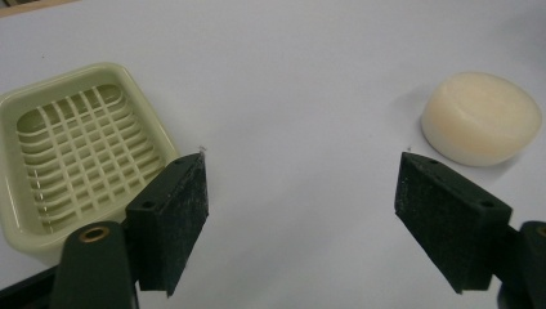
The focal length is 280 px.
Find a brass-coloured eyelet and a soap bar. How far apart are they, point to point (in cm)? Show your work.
Brass-coloured eyelet: pixel (94, 233), depth ≈ 6.6 cm
Soap bar: pixel (482, 126), depth ≈ 16.9 cm
Offset across the image ≈ 17.5 cm
Depth offset = 16.9 − 6.6 = 10.3 cm
Distance = √(offset across the image² + depth offset²) = √(17.5² + 10.3²) = 20.3 cm
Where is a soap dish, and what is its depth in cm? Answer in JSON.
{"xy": [77, 151], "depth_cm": 16.9}
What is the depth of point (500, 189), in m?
0.181
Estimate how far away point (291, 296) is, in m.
0.142
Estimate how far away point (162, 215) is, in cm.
6.7
